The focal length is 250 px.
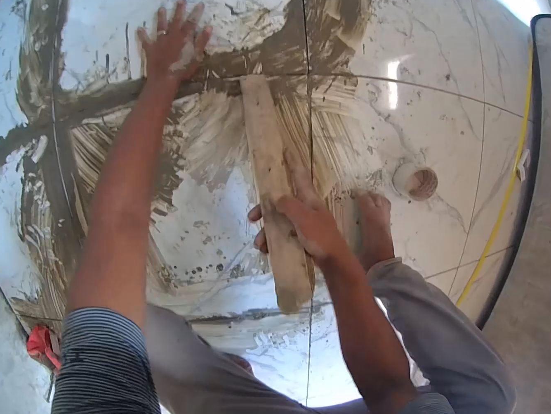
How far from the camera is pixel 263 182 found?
12.88 inches

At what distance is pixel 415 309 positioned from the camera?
0.351m

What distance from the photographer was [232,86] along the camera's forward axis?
39.5 cm

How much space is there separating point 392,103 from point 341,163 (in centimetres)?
16.7

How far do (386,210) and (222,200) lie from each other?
12.63 inches

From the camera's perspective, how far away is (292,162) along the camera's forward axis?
0.332 meters

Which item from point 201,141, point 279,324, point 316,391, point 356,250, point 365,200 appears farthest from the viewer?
point 316,391

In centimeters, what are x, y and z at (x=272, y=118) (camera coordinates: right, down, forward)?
(-0.4, -12.9, 35.4)

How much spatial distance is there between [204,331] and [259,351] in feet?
0.533

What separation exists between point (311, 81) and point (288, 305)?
1.192 ft

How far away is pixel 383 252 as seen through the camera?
48.7cm

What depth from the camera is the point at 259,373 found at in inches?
25.80

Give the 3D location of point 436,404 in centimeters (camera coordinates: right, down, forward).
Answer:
(18.0, 21.7, 17.4)

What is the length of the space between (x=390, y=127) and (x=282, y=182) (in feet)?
0.932

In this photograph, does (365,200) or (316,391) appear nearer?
(365,200)

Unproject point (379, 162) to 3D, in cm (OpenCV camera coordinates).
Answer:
(21.0, -9.2, 47.7)

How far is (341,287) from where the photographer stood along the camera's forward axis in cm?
29.8

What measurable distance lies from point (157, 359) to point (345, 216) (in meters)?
0.458

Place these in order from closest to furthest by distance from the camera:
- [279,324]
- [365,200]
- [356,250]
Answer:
[365,200] < [356,250] < [279,324]

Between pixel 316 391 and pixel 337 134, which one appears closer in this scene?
pixel 337 134

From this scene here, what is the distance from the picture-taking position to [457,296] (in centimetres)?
70.2

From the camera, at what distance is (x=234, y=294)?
531 millimetres

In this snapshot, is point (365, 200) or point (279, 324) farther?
point (279, 324)
